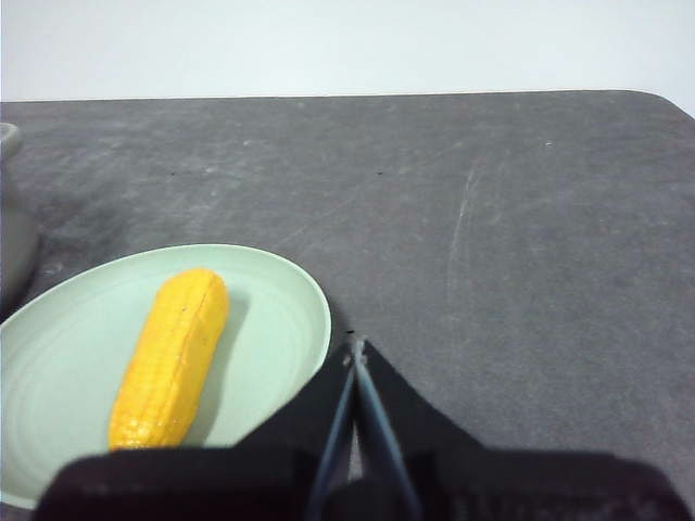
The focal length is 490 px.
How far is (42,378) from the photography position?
0.938 ft

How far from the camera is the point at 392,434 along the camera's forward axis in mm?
83

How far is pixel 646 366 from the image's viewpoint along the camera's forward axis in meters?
0.279

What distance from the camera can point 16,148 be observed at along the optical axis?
0.289 metres

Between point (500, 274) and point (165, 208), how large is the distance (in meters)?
0.314

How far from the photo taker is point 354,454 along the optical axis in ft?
0.790

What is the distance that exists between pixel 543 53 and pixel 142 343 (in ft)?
2.204

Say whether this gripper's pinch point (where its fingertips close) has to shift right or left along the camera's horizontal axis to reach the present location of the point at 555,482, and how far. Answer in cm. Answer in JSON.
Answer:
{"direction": "right", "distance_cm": 2.2}

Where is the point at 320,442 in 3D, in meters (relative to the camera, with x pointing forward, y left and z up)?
(0.081, 0.006, -0.030)

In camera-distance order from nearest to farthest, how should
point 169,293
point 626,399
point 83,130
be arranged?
point 626,399
point 169,293
point 83,130

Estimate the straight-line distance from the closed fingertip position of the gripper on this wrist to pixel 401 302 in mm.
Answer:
205

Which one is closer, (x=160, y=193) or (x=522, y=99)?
(x=160, y=193)

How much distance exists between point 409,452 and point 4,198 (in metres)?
0.338

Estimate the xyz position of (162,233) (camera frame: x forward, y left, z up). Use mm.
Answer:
(430, 170, 22)

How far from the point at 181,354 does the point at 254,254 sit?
0.374ft

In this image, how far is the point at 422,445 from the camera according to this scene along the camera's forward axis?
80mm

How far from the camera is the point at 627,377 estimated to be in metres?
0.274

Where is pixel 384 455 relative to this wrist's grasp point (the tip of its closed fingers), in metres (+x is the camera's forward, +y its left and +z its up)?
(-0.046, -0.005, -0.009)

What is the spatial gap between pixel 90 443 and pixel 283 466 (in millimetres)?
241

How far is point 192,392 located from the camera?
25.1 centimetres

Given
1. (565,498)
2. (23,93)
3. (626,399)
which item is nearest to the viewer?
(565,498)

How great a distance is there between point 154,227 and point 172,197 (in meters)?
0.061

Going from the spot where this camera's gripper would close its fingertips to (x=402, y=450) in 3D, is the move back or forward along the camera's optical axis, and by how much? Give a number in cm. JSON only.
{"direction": "back", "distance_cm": 5.6}

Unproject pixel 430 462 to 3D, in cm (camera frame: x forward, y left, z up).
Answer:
(6.1, -0.9, -2.5)

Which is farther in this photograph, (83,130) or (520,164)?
(83,130)

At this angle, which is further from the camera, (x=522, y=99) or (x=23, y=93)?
(x=23, y=93)

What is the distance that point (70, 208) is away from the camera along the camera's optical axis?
47.8cm
